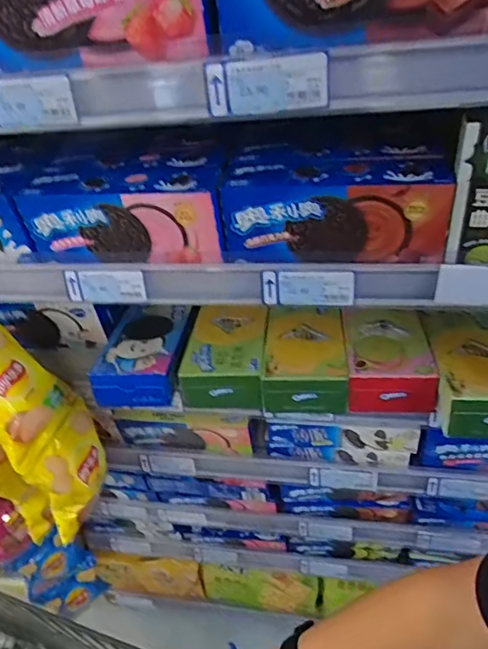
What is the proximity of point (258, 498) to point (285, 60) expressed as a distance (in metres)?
0.706

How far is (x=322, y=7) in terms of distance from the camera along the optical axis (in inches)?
14.24

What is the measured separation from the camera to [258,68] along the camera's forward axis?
1.260ft

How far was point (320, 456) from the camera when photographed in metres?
0.761

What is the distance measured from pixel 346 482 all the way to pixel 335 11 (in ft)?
2.046

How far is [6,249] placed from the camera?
0.572 meters

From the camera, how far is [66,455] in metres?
0.662

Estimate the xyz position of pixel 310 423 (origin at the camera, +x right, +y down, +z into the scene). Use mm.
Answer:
(93, 138, 702)

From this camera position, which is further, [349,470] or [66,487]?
[349,470]

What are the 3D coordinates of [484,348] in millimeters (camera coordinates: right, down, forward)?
(276, 28, 583)

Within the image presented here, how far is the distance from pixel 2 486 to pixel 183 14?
59.2 centimetres

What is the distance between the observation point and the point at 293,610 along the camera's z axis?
3.733ft

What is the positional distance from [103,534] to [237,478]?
17.93 inches

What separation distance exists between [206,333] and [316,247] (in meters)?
0.233

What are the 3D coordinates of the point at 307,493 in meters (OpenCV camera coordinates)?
(0.107, 0.285, 0.852)

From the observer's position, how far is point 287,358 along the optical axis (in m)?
0.598

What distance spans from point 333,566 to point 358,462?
1.223 feet

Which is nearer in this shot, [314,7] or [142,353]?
[314,7]

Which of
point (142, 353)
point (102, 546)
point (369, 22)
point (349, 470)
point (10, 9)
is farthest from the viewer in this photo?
point (102, 546)

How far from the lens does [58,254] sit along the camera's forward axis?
562 millimetres

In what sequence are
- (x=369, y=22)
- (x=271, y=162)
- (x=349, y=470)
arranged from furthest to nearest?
1. (x=349, y=470)
2. (x=271, y=162)
3. (x=369, y=22)

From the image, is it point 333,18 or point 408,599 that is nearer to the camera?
point 333,18

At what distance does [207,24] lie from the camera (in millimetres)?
381
